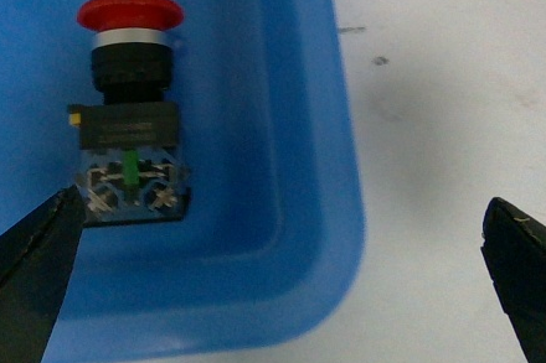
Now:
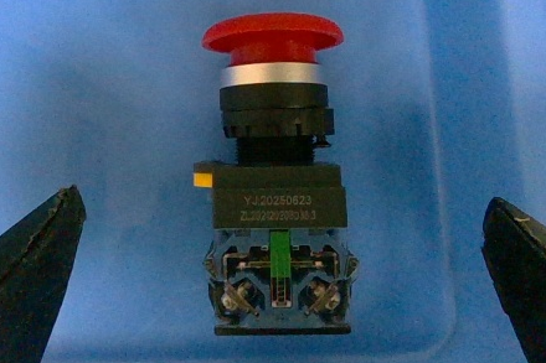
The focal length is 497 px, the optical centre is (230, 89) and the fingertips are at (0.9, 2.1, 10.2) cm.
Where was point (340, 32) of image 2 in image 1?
[180, 8]
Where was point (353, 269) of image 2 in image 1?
[184, 176]
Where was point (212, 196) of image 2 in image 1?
[79, 126]
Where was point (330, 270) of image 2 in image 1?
[167, 177]
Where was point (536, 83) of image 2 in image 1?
[318, 41]
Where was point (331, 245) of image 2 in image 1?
[168, 159]
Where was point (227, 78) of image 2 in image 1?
[94, 43]
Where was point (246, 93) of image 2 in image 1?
[105, 51]
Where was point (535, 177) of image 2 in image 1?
[317, 107]
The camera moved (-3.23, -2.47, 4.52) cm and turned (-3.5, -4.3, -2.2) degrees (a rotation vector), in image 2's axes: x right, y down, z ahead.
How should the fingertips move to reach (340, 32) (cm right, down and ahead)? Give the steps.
In image 1: (180, 8)
Lens distortion: small
Corrected for the turn = (180, 8) rotated by (3.5, 4.3, 2.2) degrees = (221, -24)
Shift in x = 221 - 340 = -119 px
Pixels from centre = 221 - 230 = -9 px
Depth = (focal length · move right - pixels from centre · move ahead) / shift = (497 · (-3.23) - (-9) · 4.52) / (-119) = (-1605.31 - (-40.68)) / (-119) = -1564.63 / (-119) = 13.1 cm
Right of the camera = (x - centre x) · depth / focal length = (340 - 230) · 13.1 / 497 = 2.9 cm
Down from the camera = (y - centre y) · depth / focal length = (32 - 89) · 13.1 / 497 = -1.5 cm
Offset = (right, down, depth) - fingertips = (2.9, -1.5, 13.1) - (0.9, 2.1, 10.2) = (2.0, -3.6, 2.9) cm
Between the fingers? no
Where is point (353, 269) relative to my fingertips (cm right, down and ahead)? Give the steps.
In image 1: (184, 176)
Lens distortion: small
Corrected for the turn = (184, 176) rotated by (3.5, 4.3, 2.2) degrees = (219, 144)
Shift in x = 219 - 353 = -134 px
Pixels from centre = 219 - 230 = -11 px
Depth = (focal length · move right - pixels from centre · move ahead) / shift = (497 · (-3.23) - (-11) · 4.52) / (-134) = (-1605.31 - (-49.72)) / (-134) = -1555.59 / (-134) = 11.6 cm
Right of the camera = (x - centre x) · depth / focal length = (353 - 230) · 11.6 / 497 = 2.9 cm
Down from the camera = (y - centre y) · depth / focal length = (269 - 89) · 11.6 / 497 = 4.2 cm
Offset = (right, down, depth) - fingertips = (2.9, 4.2, 11.6) - (0.9, 2.1, 10.2) = (2.0, 2.1, 1.4) cm
Between the fingers? no
